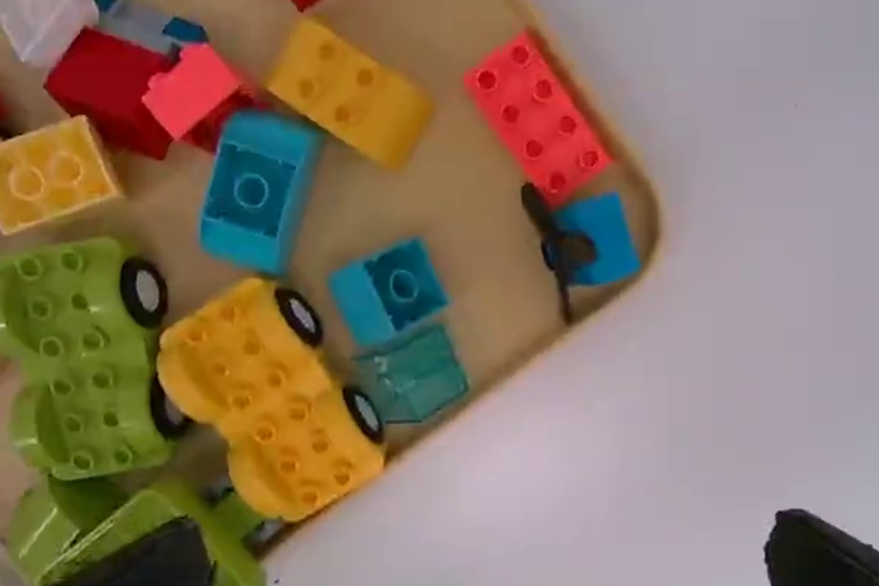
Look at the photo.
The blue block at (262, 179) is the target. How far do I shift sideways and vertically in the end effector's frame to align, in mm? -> 89 left, 28 up
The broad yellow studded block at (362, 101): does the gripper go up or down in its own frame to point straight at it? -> up
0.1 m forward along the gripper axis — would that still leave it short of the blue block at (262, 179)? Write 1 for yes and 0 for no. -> 1
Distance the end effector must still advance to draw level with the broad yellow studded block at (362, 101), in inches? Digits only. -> 6.7
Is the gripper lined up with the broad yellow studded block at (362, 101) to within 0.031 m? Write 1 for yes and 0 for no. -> 0
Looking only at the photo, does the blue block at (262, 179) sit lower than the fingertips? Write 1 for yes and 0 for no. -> 0
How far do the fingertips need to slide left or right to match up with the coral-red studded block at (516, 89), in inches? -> 0.4 right
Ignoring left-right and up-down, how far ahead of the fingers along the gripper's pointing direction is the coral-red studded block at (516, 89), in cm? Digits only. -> 18.3
